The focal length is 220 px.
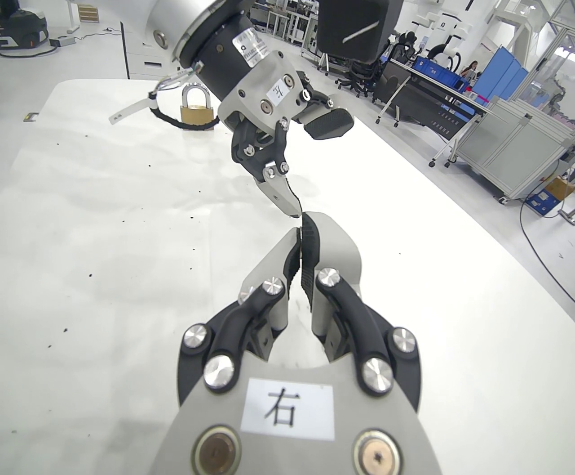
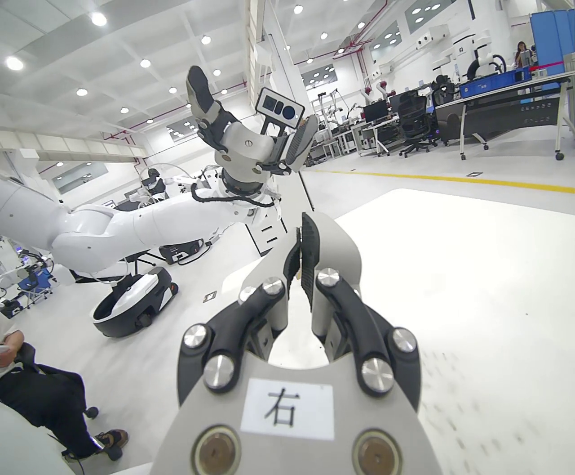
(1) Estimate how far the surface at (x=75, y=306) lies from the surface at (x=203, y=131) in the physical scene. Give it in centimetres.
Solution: 483.5
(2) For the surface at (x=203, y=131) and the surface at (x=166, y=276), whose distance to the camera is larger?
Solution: surface at (x=166, y=276)
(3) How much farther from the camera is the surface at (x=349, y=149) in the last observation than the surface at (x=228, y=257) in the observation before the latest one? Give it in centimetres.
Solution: 580.0
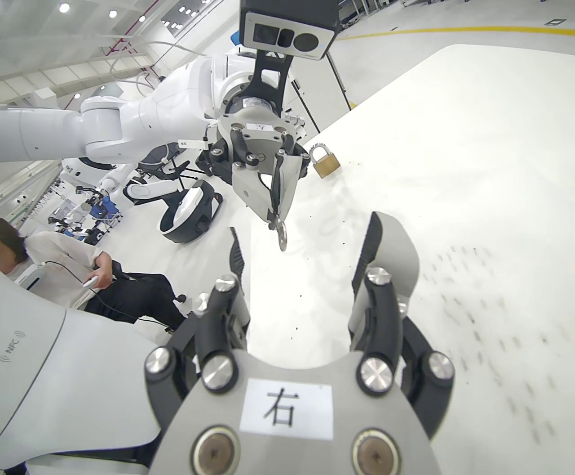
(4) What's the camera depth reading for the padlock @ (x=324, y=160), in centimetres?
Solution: 40.6
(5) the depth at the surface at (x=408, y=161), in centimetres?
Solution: 31.9
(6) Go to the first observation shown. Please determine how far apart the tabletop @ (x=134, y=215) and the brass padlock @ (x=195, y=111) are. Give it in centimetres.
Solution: 18.9
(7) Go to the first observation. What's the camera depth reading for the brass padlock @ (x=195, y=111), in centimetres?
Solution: 30.6
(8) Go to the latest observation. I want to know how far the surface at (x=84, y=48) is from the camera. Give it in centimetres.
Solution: 423.1
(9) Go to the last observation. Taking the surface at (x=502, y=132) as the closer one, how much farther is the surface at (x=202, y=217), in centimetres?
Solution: 214.9
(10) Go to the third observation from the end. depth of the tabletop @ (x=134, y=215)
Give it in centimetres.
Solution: 20.0
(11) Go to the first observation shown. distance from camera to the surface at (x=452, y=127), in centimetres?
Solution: 240.5
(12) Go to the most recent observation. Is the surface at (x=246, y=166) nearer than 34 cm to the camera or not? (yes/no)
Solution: Yes.
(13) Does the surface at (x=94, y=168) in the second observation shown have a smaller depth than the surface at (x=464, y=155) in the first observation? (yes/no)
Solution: No.
